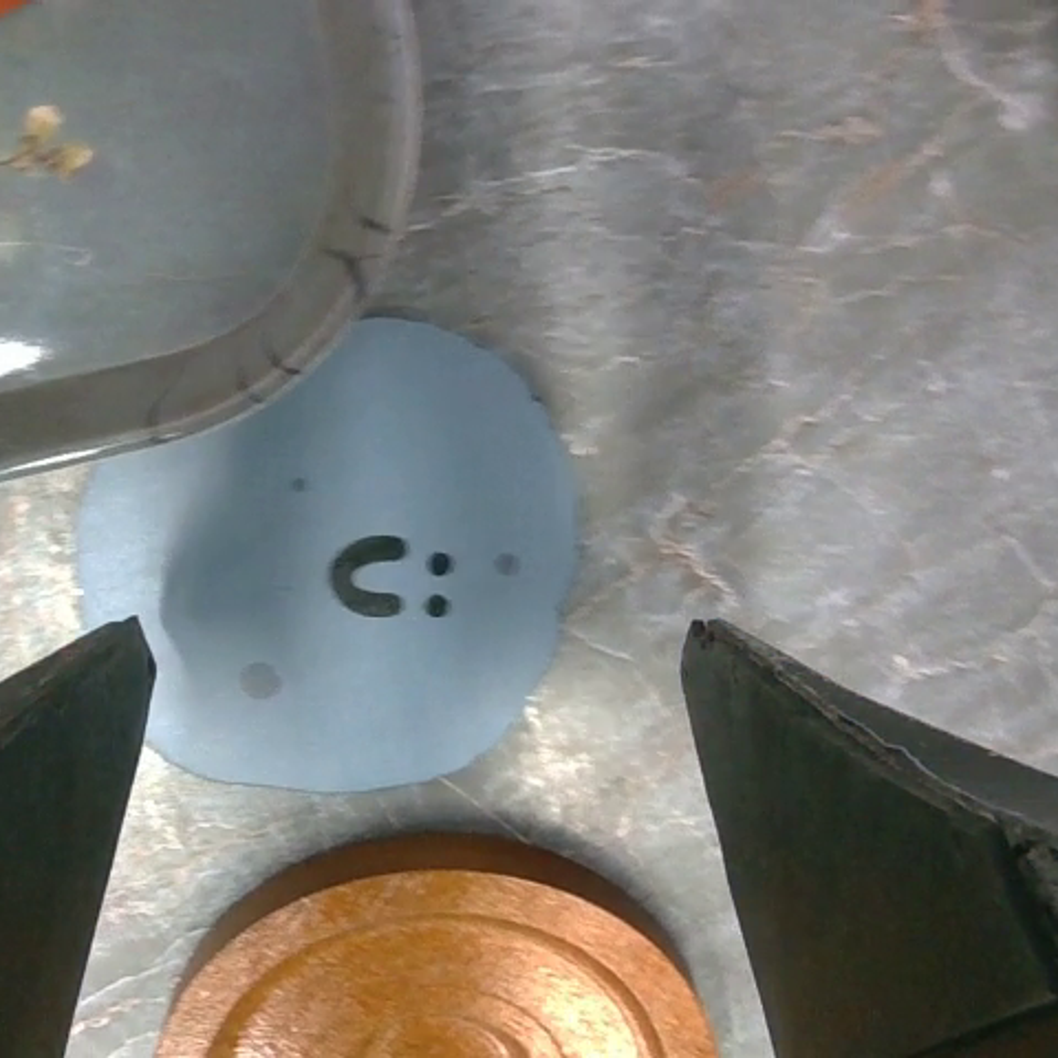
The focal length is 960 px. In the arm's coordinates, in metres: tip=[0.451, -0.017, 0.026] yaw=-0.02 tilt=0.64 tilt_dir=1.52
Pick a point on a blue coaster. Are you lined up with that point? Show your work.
Blue coaster: at (333, 545)
Spot straight below the gripper: (411, 607)
Error right in the image ≈ -0.013 m
Error up in the image ≈ 0.011 m
Image right, in the arm's axes = (cos(yaw), sin(yaw)) = (cos(-0.02), sin(-0.02)) = (1.000, -0.020)
Image up, in the arm's axes = (-sin(yaw), cos(yaw)) = (0.020, 1.000)
Move = error right · image right + error up · image up = -0.013 · (1.000, -0.020) + 0.011 · (0.020, 1.000) = (-0.013, 0.011) m
New position = tip + move = (0.451, -0.017) + (-0.013, 0.011) = (0.438, -0.006) m
Length of the move = √((-0.013)² + 0.011²) = 0.017 m
Lined up (within 0.02 m)? 0.017 < 0.02, so yes
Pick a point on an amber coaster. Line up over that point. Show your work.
Amber coaster: at (430, 946)
Spot straight below the gripper: (411, 607)
Error right in the image ≈ 0.004 m
Error up in the image ≈ -0.062 m
Image right, in the arm's axes = (cos(yaw), sin(yaw)) = (cos(-0.02), sin(-0.02)) = (1.000, -0.020)
Image up, in the arm's axes = (-sin(yaw), cos(yaw)) = (0.020, 1.000)
Move = error right · image right + error up · image up = 0.004 · (1.000, -0.020) + (-0.062) · (0.020, 1.000) = (0.003, -0.062) m
New position = tip + move = (0.451, -0.017) + (0.003, -0.062) = (0.454, -0.079) m
Length of the move = √(0.003² + (-0.062)²) = 0.062 m
Lined up to begin with (within 0.02 m)? 0.062 ≥ 0.02, so no
